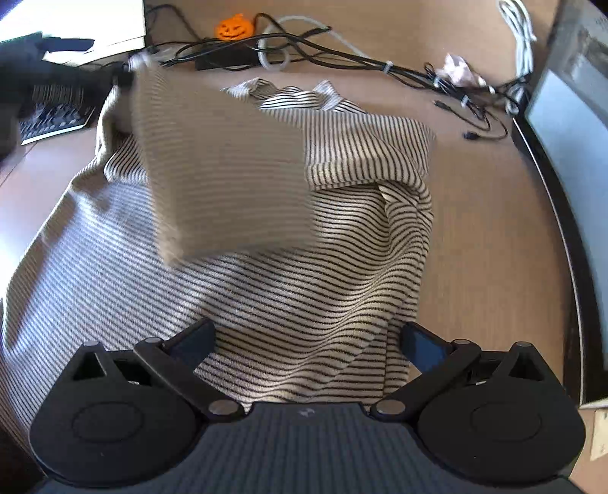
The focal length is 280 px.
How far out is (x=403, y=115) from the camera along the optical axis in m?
0.28

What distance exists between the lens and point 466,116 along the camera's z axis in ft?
0.97

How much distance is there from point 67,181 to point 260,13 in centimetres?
33.5

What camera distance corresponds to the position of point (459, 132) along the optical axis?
274 millimetres

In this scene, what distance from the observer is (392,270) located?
14.1cm

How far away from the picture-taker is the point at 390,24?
28.9 cm

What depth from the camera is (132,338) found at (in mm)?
125

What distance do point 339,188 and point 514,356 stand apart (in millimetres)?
143

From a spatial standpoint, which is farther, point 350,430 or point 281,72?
point 281,72

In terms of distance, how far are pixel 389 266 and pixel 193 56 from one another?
1.393ft

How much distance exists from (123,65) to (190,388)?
49.8 cm

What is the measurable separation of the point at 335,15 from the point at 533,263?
1.316ft

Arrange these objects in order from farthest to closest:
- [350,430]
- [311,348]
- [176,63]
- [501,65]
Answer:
[176,63]
[501,65]
[311,348]
[350,430]

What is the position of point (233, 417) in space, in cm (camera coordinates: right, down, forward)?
(-1.6, 3.6, 5.4)

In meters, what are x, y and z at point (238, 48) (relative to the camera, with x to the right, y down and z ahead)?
(-0.096, -0.303, 0.328)

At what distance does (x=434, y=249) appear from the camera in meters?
0.19

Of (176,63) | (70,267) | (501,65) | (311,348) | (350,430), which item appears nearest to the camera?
(350,430)

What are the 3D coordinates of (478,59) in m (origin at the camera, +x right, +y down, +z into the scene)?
(0.250, -0.282, 0.278)

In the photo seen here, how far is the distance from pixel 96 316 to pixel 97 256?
0.06 meters

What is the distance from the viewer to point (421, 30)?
28.0cm

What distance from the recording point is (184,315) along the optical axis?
13.1 cm

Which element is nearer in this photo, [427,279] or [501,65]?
[427,279]

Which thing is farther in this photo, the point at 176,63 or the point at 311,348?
the point at 176,63
